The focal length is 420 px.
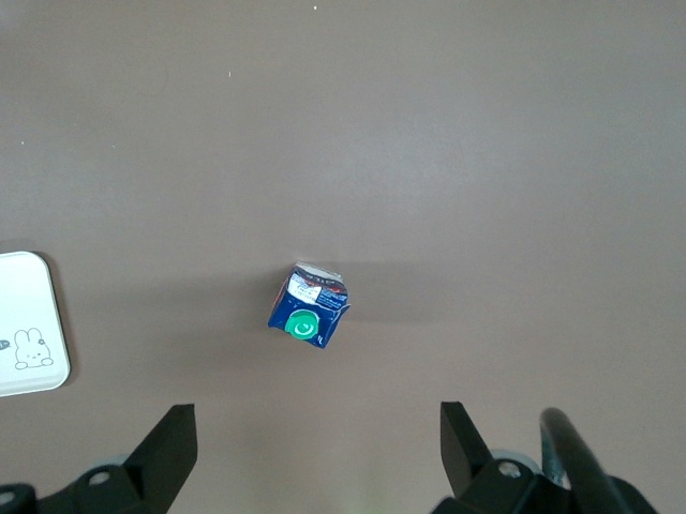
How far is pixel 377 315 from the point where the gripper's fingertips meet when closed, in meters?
0.492

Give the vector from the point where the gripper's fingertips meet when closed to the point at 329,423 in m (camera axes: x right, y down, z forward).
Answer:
(-0.015, 0.208, 0.508)

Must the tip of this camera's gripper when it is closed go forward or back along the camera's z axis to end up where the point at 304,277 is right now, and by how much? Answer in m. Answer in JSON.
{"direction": "forward", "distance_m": 0.308}

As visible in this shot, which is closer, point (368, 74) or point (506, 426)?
point (368, 74)

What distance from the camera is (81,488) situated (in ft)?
0.329

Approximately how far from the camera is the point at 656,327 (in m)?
0.657

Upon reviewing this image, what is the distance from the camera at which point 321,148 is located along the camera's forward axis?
62.0 cm

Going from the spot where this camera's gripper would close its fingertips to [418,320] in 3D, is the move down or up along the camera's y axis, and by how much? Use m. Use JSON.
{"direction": "down", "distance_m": 0.038}

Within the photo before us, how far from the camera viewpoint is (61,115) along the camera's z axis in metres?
0.610

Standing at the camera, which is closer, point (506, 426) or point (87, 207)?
point (87, 207)

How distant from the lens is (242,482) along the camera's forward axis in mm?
683

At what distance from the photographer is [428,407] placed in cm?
67.0

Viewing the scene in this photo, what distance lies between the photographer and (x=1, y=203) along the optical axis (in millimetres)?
624

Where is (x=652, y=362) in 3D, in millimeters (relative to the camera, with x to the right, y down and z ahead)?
(496, 168, 664)

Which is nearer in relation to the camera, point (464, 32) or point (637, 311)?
point (464, 32)

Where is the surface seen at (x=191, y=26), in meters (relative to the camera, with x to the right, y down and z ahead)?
(-0.224, -0.338, 0.596)

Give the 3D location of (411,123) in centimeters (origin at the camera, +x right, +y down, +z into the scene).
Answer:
(9.7, -20.1, 61.6)

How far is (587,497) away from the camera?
0.092m

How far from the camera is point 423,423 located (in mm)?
674

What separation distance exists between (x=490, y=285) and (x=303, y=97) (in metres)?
0.402

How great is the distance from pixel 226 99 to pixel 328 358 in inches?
16.68

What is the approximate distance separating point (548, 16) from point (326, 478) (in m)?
0.794

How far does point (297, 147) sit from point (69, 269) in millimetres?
401

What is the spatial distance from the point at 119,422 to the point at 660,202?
924mm

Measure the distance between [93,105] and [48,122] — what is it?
0.073 meters
